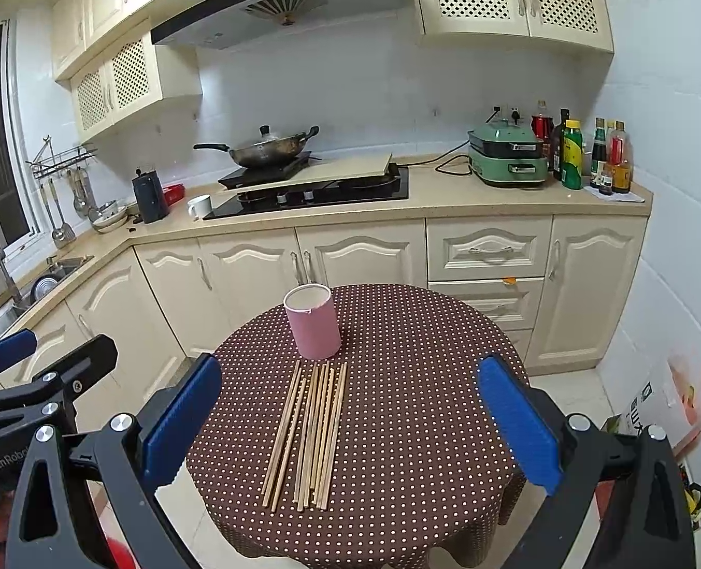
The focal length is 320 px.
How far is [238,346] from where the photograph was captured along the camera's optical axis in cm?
58.4

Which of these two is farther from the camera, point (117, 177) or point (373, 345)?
point (117, 177)

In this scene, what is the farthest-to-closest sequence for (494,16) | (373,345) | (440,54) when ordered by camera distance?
1. (440,54)
2. (494,16)
3. (373,345)

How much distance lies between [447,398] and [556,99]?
133.9cm

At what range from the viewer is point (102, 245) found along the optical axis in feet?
3.603

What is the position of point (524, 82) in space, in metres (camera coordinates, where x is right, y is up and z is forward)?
(0.735, 0.839, 0.993)

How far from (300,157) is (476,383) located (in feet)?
3.358

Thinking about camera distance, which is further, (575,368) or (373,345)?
(575,368)

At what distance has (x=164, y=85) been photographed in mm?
982

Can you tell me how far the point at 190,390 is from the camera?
0.303ft

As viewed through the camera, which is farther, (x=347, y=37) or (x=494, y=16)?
(x=347, y=37)

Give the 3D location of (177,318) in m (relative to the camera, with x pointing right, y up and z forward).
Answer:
(-0.785, -0.164, 1.300)

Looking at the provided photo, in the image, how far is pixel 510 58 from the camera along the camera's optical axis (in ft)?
3.124

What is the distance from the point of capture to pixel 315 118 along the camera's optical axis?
1260 mm

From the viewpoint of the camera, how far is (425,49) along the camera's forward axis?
1013mm

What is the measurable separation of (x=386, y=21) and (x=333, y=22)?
22.3 centimetres

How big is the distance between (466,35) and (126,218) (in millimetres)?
1760

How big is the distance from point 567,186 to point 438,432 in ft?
3.069

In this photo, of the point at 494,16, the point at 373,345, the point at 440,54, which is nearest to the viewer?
the point at 373,345

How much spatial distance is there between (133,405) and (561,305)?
1.723 meters

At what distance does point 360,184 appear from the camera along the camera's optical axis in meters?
1.067

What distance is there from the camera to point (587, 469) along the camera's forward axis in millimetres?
50

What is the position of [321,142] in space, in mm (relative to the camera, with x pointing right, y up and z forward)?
(-130, 632, 1321)
